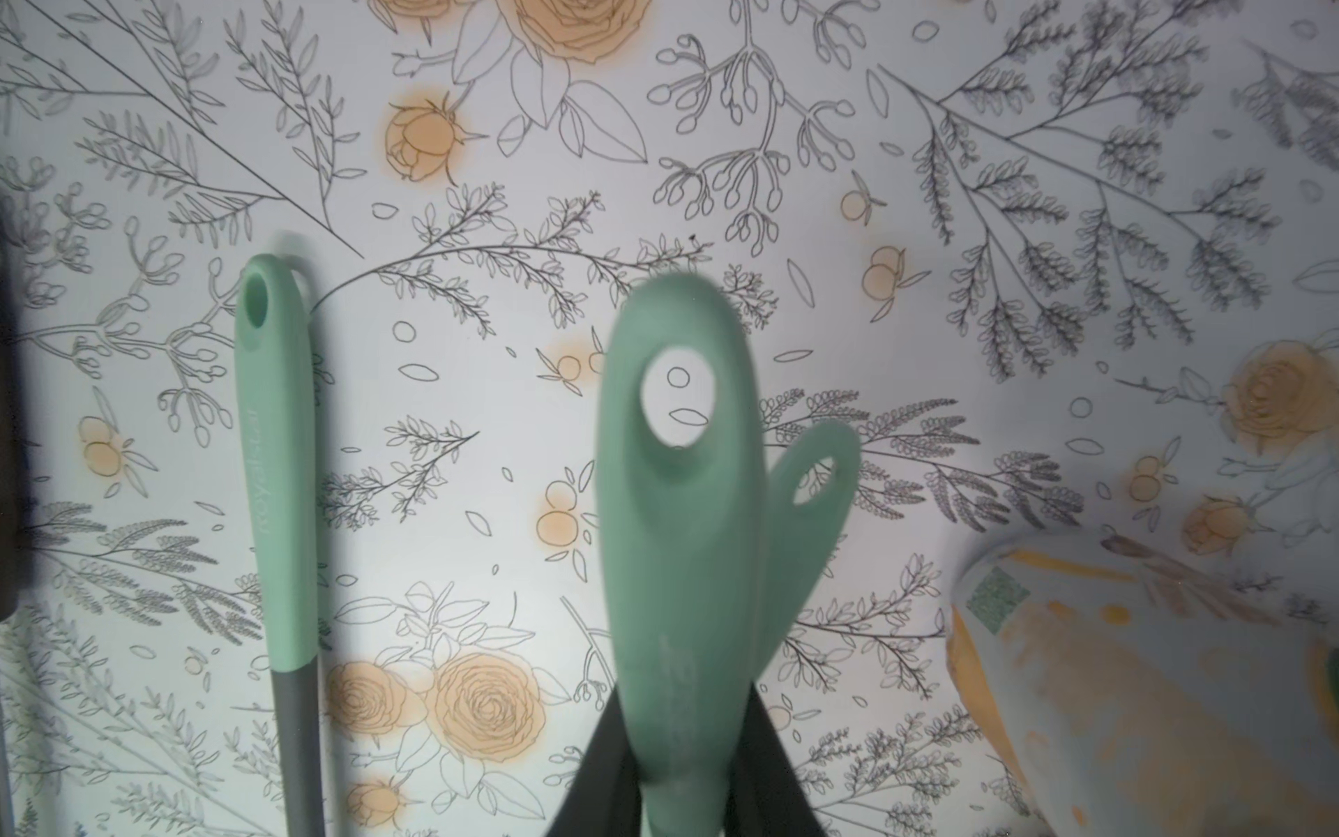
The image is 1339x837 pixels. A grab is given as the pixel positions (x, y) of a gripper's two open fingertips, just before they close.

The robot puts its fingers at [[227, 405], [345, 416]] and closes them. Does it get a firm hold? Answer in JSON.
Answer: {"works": true}

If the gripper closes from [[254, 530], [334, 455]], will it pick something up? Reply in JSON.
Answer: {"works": false, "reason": "slips"}

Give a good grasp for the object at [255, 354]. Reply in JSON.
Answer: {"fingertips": [[234, 492], [352, 494]]}

